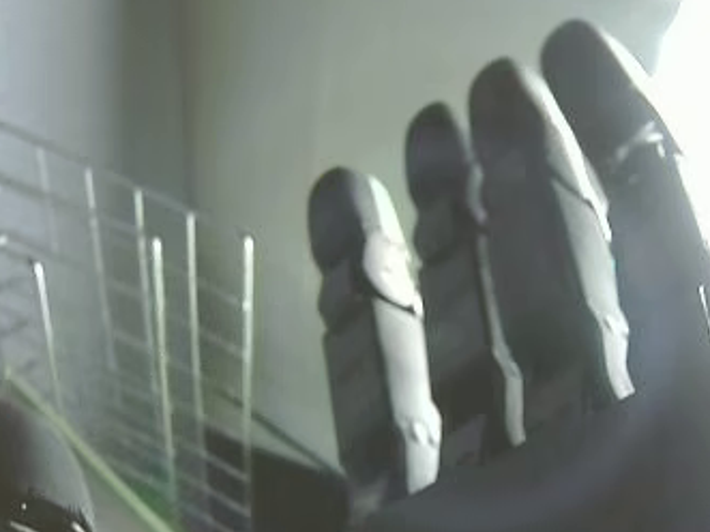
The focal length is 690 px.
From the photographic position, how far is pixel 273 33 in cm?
44.6

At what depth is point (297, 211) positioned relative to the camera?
496 mm

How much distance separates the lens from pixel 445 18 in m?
0.409

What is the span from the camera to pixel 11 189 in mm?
376

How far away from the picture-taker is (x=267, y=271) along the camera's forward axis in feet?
1.733

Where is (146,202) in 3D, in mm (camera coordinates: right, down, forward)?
(-125, -37, 456)

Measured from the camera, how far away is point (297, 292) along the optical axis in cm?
53.0

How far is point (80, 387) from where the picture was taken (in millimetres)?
462

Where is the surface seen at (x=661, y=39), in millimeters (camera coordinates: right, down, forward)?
(168, -125, 374)

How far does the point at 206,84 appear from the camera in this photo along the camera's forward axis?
47.3 centimetres

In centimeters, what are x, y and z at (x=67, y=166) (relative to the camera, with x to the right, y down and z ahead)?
(-14.8, -5.1, 39.8)

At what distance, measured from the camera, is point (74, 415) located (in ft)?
1.527
